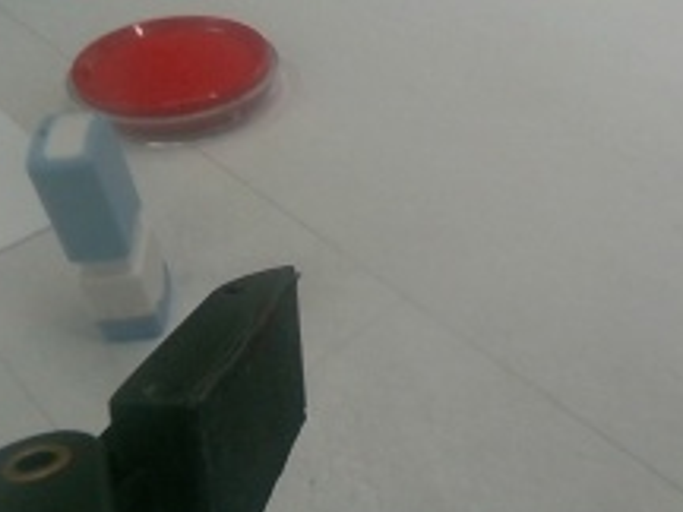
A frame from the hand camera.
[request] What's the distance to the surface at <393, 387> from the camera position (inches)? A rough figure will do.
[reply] 7 in
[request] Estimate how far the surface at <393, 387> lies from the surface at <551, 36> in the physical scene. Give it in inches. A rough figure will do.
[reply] 8 in
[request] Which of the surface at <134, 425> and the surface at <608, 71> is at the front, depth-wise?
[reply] the surface at <134, 425>
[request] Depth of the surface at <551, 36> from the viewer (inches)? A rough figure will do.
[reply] 13 in
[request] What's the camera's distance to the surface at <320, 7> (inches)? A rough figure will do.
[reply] 14 in
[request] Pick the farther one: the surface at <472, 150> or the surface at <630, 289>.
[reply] the surface at <472, 150>
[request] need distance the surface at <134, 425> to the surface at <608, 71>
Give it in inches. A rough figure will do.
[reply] 11 in
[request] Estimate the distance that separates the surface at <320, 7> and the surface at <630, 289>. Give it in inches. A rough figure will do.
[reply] 9 in
